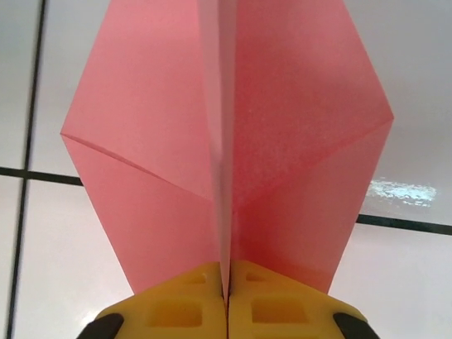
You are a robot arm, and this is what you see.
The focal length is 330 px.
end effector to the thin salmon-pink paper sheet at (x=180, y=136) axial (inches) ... 1
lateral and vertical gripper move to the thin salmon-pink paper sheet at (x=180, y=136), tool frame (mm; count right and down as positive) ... (-15, -32)
